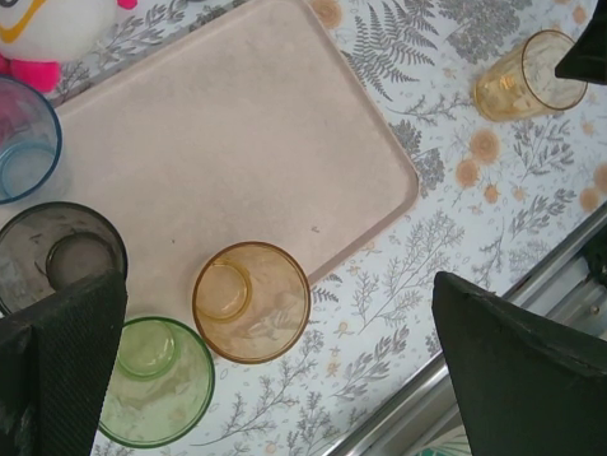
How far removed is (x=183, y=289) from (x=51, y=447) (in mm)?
366

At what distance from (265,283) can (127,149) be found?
17.8cm

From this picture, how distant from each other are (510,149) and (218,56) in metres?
0.35

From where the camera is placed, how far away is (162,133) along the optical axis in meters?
0.46

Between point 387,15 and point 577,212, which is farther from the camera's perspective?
point 577,212

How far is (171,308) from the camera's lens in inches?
17.94

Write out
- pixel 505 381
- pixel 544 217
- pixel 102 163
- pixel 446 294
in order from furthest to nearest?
pixel 544 217 → pixel 102 163 → pixel 446 294 → pixel 505 381

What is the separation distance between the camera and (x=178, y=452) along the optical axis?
0.45 metres

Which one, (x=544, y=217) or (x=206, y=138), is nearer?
(x=206, y=138)

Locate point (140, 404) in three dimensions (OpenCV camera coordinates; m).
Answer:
(-0.130, 0.141, 0.392)

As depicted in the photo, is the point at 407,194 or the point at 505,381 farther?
the point at 407,194

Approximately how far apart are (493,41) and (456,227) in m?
0.23

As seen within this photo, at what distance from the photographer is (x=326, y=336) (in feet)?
1.66

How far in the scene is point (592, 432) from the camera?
0.08 meters

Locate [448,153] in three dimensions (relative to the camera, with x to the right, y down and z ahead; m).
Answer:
(0.162, -0.084, 0.568)

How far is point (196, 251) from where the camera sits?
46.7cm

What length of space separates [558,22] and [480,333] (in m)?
0.65

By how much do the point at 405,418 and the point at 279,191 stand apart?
270mm

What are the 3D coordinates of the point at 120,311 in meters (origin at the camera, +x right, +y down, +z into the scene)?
(-0.053, 0.024, 0.142)

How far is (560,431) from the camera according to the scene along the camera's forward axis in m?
0.08

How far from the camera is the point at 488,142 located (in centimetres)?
58.6

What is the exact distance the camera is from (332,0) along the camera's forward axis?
1.755 ft

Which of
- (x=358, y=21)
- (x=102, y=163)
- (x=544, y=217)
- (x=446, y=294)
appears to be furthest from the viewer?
(x=544, y=217)
